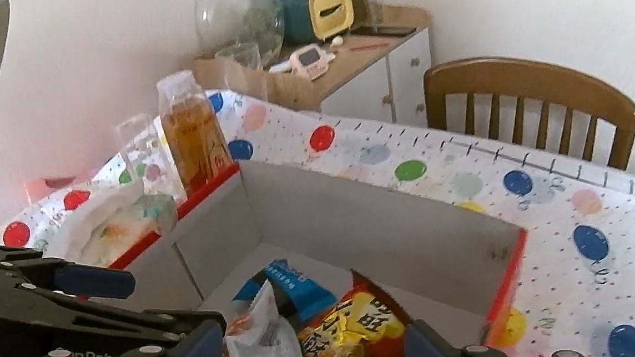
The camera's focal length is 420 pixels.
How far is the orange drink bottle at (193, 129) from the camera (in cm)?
47.8
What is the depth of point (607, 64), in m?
0.81
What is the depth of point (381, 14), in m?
1.07
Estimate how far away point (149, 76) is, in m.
0.77
